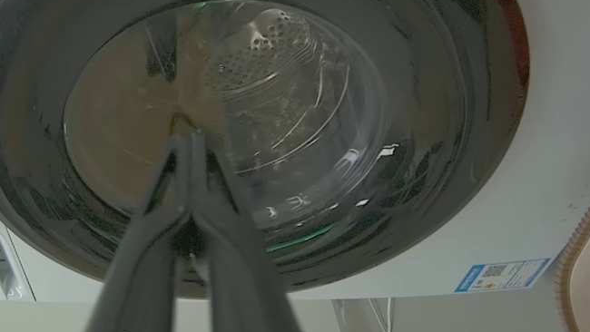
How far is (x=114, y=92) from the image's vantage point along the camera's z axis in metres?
0.390

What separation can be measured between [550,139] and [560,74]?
0.284 ft

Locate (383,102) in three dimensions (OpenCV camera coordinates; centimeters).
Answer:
(7.7, -5.9, 43.1)

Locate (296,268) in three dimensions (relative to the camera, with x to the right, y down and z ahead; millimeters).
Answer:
(-1, 122, 566)

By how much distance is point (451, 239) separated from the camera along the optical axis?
0.633 m

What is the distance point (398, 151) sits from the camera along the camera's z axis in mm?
465

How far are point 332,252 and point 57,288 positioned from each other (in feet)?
1.171

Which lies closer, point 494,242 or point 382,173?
point 382,173

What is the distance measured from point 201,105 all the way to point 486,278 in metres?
0.497

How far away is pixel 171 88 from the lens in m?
0.423

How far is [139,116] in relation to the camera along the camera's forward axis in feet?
1.402

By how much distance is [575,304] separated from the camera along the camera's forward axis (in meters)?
0.532

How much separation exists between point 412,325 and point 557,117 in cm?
84.8

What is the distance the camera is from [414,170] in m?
0.479

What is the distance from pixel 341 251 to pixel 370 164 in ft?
0.406

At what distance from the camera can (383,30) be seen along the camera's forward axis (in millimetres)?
364

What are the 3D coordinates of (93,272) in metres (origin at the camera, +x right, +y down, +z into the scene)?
(-0.232, 0.127, 0.501)

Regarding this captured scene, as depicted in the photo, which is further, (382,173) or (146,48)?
(382,173)

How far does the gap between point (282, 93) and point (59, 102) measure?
22.0 cm

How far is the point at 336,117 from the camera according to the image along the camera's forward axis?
481mm

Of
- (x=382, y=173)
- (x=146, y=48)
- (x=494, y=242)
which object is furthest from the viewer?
(x=494, y=242)

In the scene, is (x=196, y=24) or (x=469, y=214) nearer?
(x=196, y=24)

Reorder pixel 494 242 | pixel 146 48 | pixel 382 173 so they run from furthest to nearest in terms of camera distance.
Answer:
pixel 494 242 > pixel 382 173 > pixel 146 48
